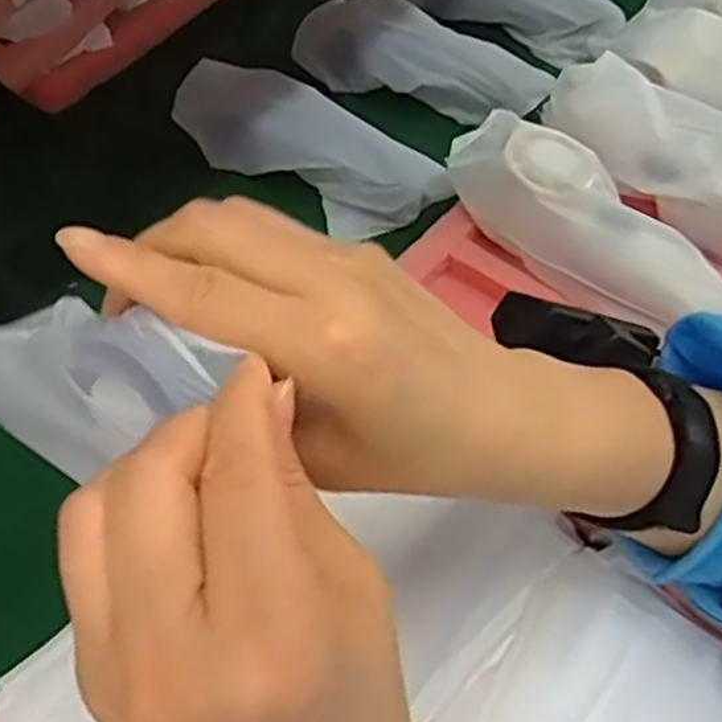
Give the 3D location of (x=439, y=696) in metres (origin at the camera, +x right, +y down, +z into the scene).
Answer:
(0.031, 0.139, 0.372)

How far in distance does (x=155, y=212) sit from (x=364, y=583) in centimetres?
60.1

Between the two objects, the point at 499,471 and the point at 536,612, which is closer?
the point at 499,471

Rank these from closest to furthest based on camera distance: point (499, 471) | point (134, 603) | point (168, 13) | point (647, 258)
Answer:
1. point (134, 603)
2. point (499, 471)
3. point (647, 258)
4. point (168, 13)

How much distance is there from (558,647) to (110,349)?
0.827 ft

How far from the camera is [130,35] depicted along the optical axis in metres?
0.647

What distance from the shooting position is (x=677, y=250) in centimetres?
48.7

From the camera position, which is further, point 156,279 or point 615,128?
point 615,128

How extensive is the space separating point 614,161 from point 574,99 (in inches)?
1.82

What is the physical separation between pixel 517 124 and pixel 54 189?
1.422 ft

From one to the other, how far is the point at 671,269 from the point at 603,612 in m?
0.194

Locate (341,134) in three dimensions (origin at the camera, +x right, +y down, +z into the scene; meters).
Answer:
(-0.013, -0.149, 0.536)

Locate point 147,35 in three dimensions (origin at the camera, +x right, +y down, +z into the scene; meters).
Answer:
(-0.177, -0.271, 0.654)

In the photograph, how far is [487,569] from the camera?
0.401 m

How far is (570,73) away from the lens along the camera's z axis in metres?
0.537

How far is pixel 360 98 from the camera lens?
64.1 centimetres

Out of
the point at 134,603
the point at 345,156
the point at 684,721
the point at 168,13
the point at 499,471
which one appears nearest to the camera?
the point at 134,603

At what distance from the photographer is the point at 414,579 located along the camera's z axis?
0.395 metres

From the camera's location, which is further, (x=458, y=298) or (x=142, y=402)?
(x=458, y=298)

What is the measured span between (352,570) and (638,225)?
0.335 m

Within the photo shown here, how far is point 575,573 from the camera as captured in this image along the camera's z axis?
40.1 centimetres

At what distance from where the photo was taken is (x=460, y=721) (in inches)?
14.46

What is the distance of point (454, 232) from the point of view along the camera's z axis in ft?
1.702
